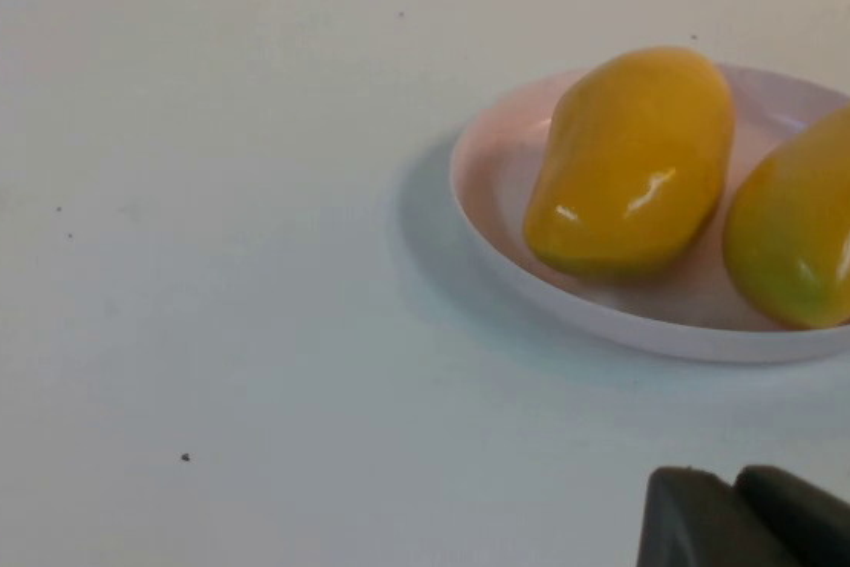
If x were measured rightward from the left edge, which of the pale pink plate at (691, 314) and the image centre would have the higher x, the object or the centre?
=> The object
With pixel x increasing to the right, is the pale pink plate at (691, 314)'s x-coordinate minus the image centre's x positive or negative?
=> Positive
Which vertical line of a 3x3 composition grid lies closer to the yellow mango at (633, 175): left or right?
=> Right
